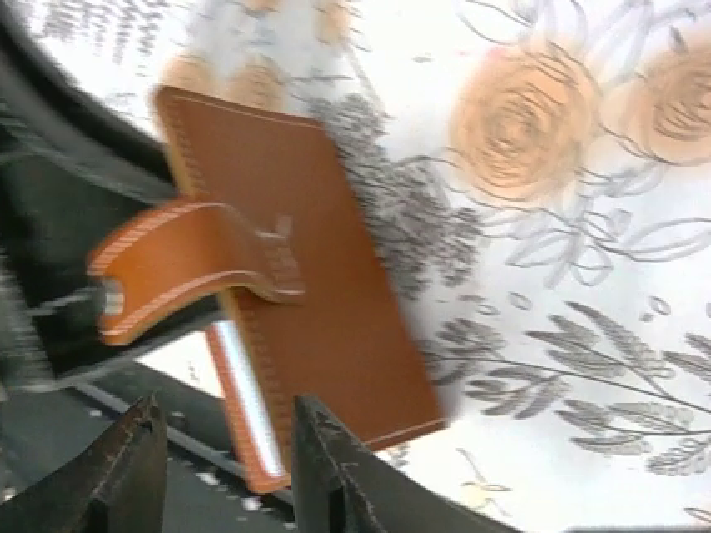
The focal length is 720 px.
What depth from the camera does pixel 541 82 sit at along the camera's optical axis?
0.20 meters

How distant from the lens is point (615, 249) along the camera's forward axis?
0.625 feet

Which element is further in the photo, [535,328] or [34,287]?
[535,328]

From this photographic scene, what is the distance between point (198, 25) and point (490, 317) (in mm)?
168

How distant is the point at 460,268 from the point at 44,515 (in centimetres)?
15.6

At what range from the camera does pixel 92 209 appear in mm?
175

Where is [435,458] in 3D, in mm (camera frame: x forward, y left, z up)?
(220, -23, -58)

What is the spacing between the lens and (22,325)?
6.52 inches

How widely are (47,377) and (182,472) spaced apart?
0.13m

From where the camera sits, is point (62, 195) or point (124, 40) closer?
point (62, 195)

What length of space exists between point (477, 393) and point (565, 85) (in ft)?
0.28

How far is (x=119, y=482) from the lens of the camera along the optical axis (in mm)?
90

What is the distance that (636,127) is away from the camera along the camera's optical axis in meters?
0.19

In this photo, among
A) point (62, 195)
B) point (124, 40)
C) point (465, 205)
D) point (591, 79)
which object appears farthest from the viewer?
point (124, 40)

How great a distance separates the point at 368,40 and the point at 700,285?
121mm

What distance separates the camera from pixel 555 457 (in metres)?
0.20

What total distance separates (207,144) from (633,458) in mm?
134

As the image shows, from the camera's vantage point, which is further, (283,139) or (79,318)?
(283,139)

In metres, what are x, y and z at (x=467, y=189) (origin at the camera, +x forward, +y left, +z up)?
(0.216, -0.031, 0.022)

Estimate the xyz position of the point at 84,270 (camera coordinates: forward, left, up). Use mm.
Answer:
(179, 70, -1)

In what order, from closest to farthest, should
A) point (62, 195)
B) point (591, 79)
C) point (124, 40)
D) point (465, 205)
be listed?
1. point (62, 195)
2. point (591, 79)
3. point (465, 205)
4. point (124, 40)

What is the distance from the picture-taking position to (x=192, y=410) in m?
0.29

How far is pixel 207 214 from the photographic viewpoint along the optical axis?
170 mm
